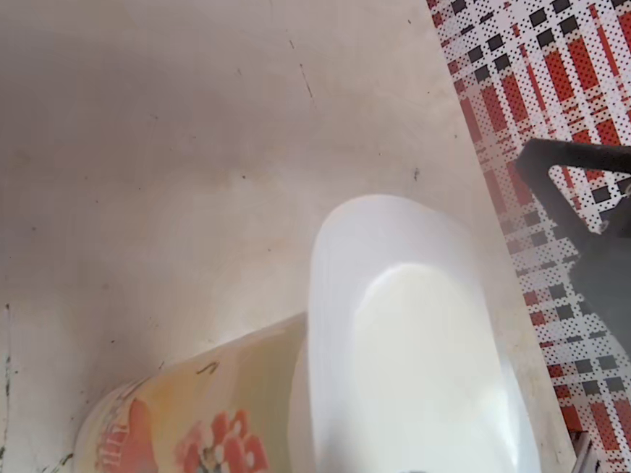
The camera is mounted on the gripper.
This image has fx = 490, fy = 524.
The scene depth at point (54,37) is 27.5 centimetres.
Between point (469,165) and point (406,246), the more distant from the lens is point (469,165).
In the real scene, point (469,165) and point (406,246) are separated by 56.3 centimetres, point to point.
Point (559,97) and point (54,37) are 64.9 centimetres apart.
The actual distance between point (119,433) and point (465,470) is close to 13.3 centimetres.
In this photo, of point (465,470) and point (119,433), the more distant one is point (119,433).
